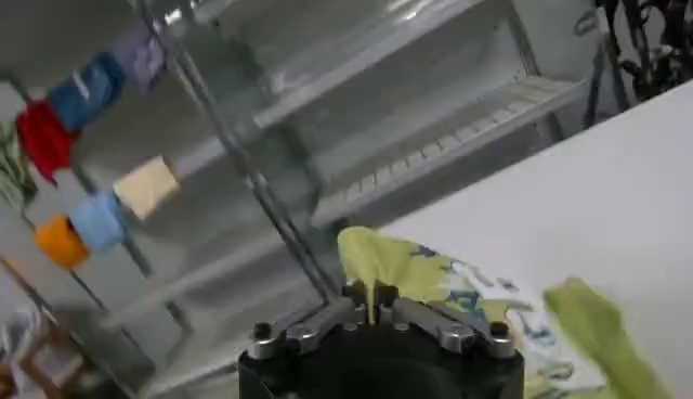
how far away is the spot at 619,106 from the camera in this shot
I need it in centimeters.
Maybe 91 cm.
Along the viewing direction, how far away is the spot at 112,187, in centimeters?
124 cm from the camera.
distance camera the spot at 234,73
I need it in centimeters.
I'd estimate 133 cm.
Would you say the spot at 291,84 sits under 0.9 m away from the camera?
no
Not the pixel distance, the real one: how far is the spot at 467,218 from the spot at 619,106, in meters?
Looks like 0.67 m.
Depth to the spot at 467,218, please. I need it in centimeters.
57 cm, roughly.
